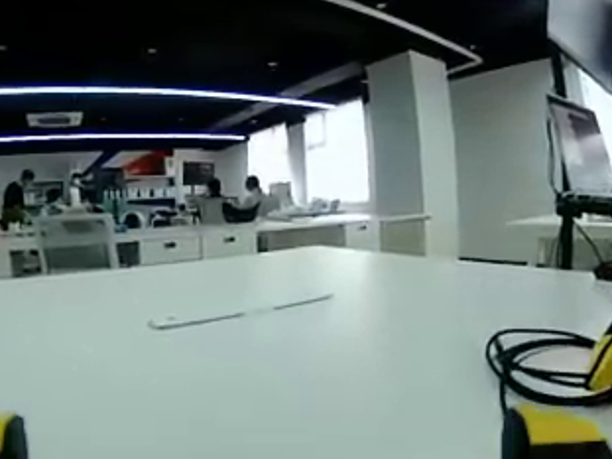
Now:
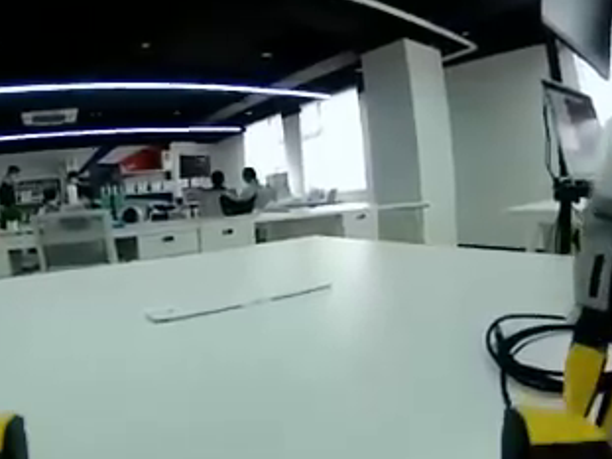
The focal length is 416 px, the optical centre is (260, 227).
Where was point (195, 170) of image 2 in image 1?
[199, 177]
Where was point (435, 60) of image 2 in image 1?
[441, 72]
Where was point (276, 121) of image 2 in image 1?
[280, 130]
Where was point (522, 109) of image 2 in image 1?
[526, 123]
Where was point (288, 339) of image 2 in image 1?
[289, 349]
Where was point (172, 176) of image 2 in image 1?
[175, 182]
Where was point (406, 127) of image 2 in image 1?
[410, 139]
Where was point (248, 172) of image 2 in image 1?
[252, 180]
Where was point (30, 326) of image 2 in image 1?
[31, 328]
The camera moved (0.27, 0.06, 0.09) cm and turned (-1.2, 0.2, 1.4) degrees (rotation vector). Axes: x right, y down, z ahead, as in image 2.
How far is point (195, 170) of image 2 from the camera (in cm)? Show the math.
Match in image 1: (199, 177)
Lens distortion: small
Without the rotation = (199, 177) rotated by (1.2, -0.2, -1.4) degrees = (196, 170)
Parallax in x = 196 − 195 = 1 px, too small to triangulate
Depth by eye ≈ 578.9 cm
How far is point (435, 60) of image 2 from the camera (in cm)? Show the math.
Match in image 1: (441, 72)
Lens distortion: too large to triangulate
Depth by eye ≈ 455.1 cm
